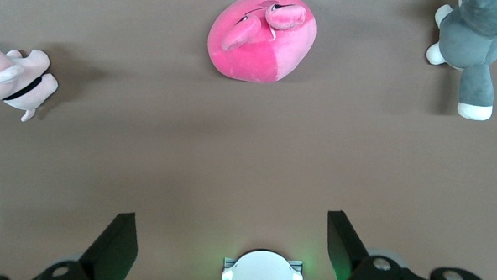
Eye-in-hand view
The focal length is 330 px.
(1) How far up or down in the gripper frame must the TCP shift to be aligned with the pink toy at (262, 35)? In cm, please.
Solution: Up: 11.4 centimeters.
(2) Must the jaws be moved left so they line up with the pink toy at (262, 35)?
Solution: Nope.
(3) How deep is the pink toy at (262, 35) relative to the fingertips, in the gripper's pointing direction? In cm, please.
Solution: 33.2 centimeters.
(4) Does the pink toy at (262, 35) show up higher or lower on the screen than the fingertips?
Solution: Higher.
